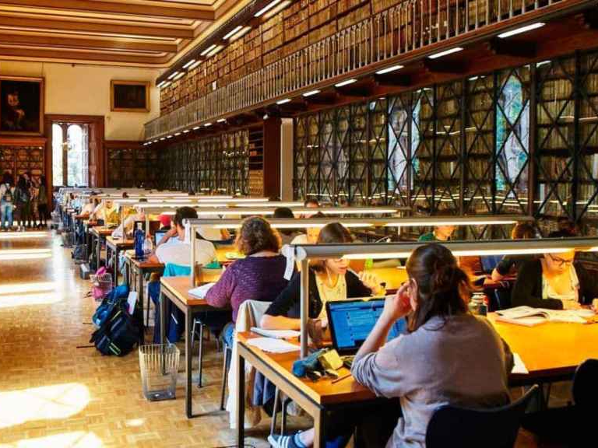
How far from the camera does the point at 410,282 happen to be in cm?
237

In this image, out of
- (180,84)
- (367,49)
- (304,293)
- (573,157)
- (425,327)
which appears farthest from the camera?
(180,84)

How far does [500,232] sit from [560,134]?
1328 mm

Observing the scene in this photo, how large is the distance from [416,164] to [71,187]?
17266mm

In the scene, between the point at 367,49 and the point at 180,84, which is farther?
the point at 180,84

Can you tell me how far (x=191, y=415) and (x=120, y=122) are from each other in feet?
74.4

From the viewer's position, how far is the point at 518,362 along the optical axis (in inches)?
111

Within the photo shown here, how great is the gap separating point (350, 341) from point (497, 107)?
235 inches

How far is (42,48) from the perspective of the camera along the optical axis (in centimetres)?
2362

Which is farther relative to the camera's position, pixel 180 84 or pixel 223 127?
pixel 180 84

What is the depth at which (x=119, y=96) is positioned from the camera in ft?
84.4

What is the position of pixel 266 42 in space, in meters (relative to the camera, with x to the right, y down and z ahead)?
(-0.67, -3.76, 15.25)

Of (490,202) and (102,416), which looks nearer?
(102,416)

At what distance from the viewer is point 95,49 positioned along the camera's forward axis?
23304 mm

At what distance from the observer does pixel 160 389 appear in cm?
462

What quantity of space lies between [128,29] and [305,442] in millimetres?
20047

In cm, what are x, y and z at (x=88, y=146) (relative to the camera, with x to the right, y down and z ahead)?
(-744, -274, 2573)

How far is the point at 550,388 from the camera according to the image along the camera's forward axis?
4.79 m

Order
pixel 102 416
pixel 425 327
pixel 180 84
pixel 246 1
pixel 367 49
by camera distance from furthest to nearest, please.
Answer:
1. pixel 180 84
2. pixel 246 1
3. pixel 367 49
4. pixel 102 416
5. pixel 425 327

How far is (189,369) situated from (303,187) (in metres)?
9.59

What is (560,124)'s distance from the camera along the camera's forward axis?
7.40 meters

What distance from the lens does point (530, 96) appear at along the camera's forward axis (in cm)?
775

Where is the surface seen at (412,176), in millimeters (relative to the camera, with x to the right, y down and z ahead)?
(1518, -633, 9984)
